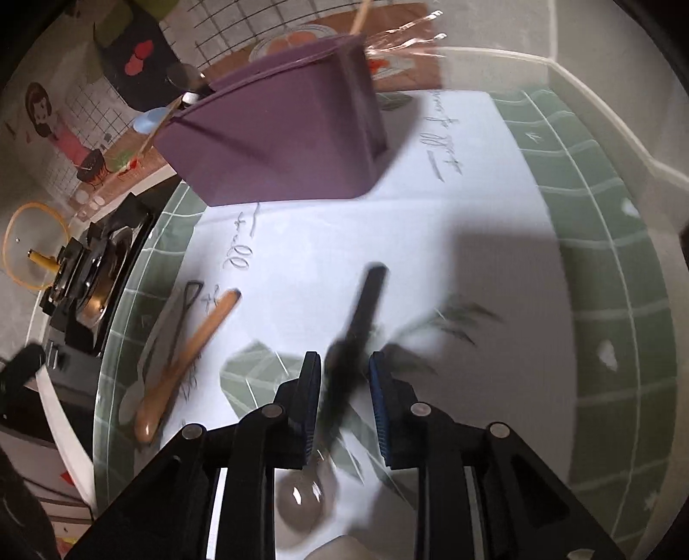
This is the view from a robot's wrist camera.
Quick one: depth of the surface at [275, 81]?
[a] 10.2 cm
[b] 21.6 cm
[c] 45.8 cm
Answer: [a]
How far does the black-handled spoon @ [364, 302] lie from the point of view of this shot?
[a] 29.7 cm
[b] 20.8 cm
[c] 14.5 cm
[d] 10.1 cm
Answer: [c]
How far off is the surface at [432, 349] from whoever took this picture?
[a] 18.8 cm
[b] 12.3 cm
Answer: [b]
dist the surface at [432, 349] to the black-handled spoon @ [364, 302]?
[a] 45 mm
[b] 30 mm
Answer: [a]
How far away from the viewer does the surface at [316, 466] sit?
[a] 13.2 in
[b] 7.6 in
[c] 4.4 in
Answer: [c]
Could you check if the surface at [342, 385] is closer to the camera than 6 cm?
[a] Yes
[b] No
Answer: [b]
